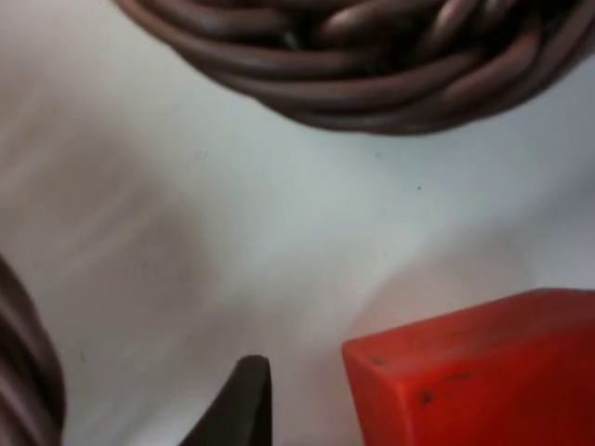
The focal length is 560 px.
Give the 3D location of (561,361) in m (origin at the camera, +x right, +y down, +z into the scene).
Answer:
(0.039, 0.018, 0.084)

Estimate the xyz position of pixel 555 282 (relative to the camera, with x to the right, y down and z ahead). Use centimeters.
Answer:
(6.0, 1.0, 13.3)

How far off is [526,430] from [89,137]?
0.103 meters

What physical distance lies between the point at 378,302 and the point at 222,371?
0.125 ft

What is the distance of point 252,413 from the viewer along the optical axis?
8.6cm

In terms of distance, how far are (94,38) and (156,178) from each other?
0.114 ft

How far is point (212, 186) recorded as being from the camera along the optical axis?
12.8 centimetres

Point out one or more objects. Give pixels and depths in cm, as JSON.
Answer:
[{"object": "red cube", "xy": [484, 373], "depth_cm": 8.3}]

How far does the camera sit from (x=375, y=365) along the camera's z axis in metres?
0.097

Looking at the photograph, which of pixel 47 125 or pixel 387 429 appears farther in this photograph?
pixel 47 125

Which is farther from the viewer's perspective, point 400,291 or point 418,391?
point 400,291

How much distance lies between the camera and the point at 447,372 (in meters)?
0.083

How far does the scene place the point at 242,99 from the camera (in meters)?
0.129

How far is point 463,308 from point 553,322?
0.039 m

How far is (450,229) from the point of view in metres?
0.132

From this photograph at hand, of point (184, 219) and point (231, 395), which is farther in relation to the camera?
point (184, 219)

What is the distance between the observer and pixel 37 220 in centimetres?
12.4

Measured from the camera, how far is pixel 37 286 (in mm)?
123
